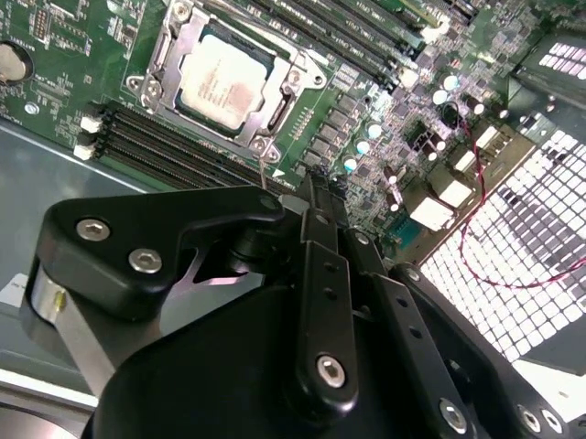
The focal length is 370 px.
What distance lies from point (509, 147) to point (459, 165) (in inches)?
1.13

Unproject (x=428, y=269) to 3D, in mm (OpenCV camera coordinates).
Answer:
(89, 33, 234)

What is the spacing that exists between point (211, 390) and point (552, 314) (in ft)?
0.506

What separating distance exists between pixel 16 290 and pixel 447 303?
0.173m

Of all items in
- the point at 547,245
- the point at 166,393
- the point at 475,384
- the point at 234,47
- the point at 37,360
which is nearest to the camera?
the point at 166,393

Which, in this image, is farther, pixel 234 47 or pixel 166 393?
pixel 234 47

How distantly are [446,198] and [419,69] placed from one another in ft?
0.257

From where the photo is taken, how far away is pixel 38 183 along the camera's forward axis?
0.208 metres

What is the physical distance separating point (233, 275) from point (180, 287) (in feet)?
0.063

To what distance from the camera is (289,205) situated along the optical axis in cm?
12.6

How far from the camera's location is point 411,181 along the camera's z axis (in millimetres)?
247

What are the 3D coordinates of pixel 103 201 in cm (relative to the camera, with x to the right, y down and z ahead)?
(-4.2, -0.4, 8.0)

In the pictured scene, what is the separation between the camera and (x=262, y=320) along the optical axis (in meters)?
0.076

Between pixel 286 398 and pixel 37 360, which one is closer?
pixel 286 398

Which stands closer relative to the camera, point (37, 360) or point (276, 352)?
point (276, 352)

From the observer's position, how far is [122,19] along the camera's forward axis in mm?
196

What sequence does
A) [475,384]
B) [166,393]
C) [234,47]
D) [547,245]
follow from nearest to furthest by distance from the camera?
1. [166,393]
2. [475,384]
3. [547,245]
4. [234,47]

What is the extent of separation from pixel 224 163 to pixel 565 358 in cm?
20.0

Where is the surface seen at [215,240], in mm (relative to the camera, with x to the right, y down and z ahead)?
(-20, 6, 98)

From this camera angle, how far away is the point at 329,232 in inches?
4.41

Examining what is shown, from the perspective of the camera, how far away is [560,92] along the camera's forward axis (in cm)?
17.4

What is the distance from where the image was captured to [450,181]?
219 millimetres

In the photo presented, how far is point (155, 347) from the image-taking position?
6.1 centimetres
